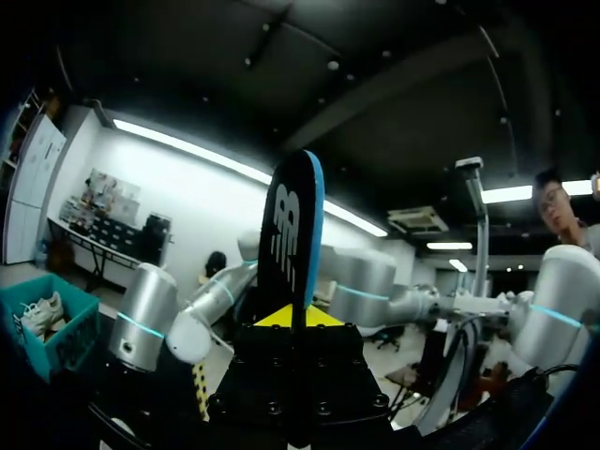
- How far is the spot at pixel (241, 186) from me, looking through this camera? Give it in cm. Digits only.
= 313.1
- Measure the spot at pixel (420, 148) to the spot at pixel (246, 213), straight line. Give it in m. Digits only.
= 2.872
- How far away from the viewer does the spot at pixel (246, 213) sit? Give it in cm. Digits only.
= 315.9
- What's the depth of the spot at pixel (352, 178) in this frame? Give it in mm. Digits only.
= 3621
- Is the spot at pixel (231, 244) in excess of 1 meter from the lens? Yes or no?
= yes
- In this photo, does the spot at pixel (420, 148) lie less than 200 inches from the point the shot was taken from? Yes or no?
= yes
